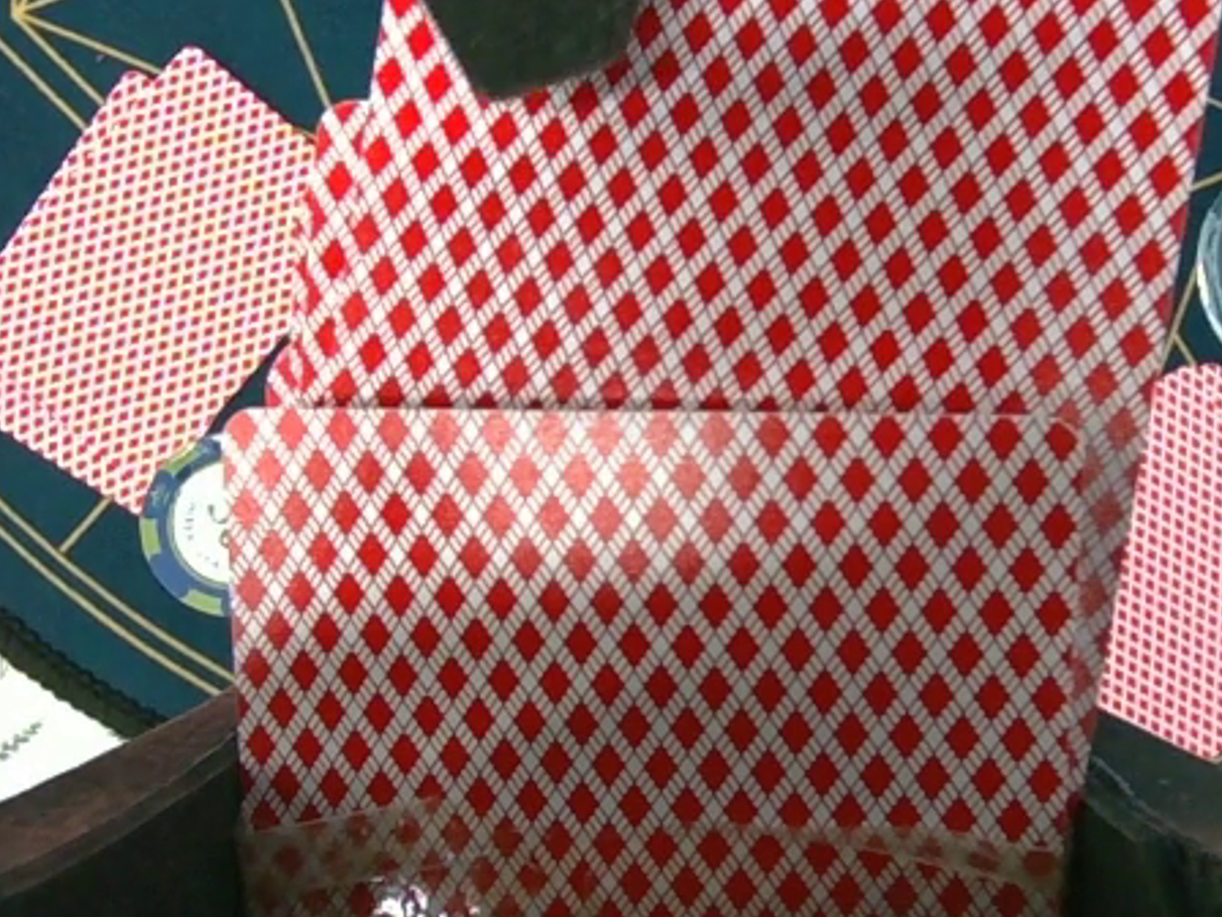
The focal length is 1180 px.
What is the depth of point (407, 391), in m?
0.09
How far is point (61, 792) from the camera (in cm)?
8.9
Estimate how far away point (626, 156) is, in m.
0.09
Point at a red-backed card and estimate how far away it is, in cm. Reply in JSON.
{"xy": [838, 208], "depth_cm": 8.6}
